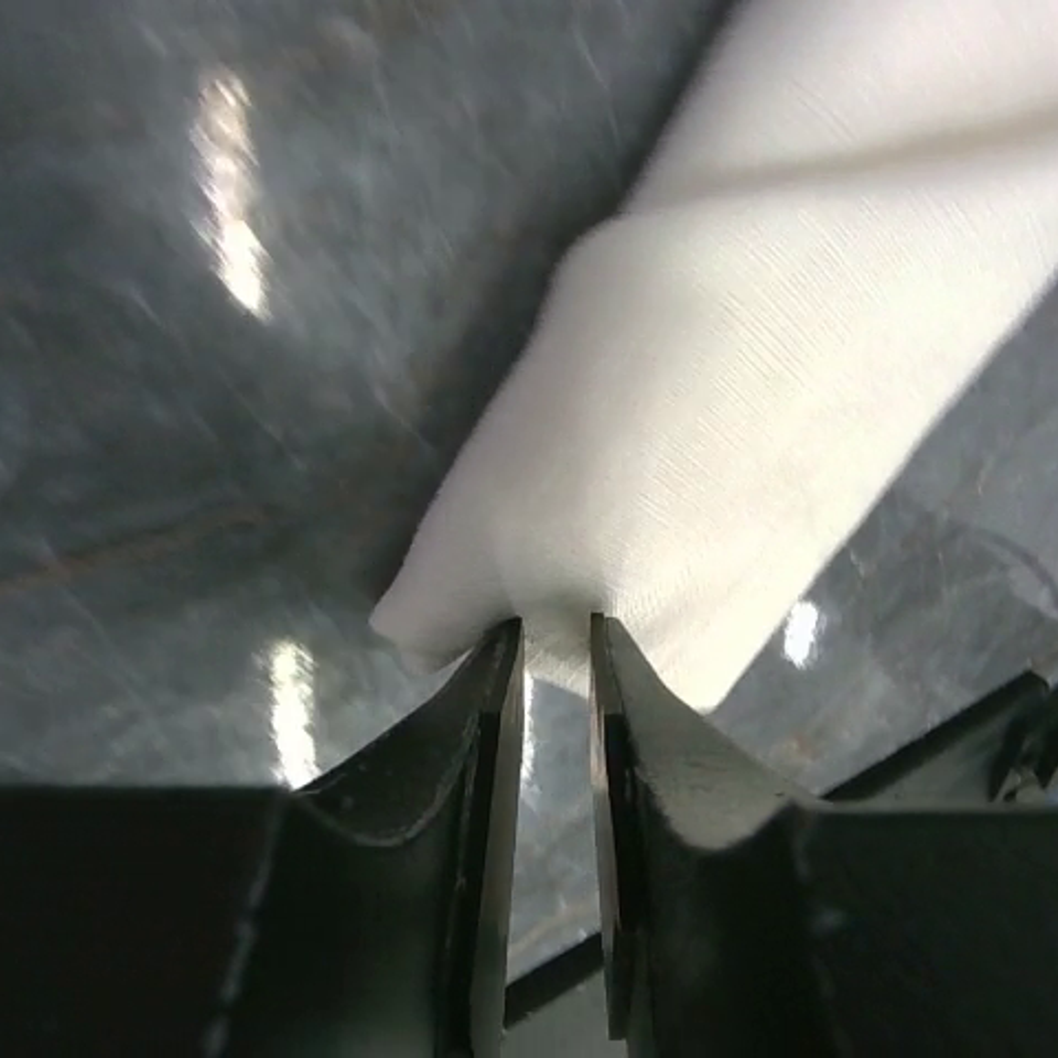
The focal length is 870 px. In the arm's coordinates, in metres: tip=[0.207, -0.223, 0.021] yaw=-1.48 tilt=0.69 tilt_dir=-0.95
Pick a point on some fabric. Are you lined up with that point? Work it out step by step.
Fabric: pixel (876, 175)
Where the gripper would land if lowered straight down: (553, 640)
Gap right in the image ≈ 0.054 m
Gap up in the image ≈ 0.071 m
Image right, in the arm's axes = (cos(yaw), sin(yaw)) = (cos(-1.48), sin(-1.48)) = (0.091, -0.996)
Image up, in the arm's axes = (-sin(yaw), cos(yaw)) = (0.996, 0.091)
Move = gap right × image right + gap up × image up = 0.054 × (0.091, -0.996) + 0.071 × (0.996, 0.091) = (0.076, -0.047) m
New position = tip + move = (0.207, -0.223) + (0.076, -0.047) = (0.283, -0.270) m
Length of the move = √(0.076² + (-0.047)²) = 0.089 m
Lined up (within 0.02 m)? 0.089 ≥ 0.02, so no
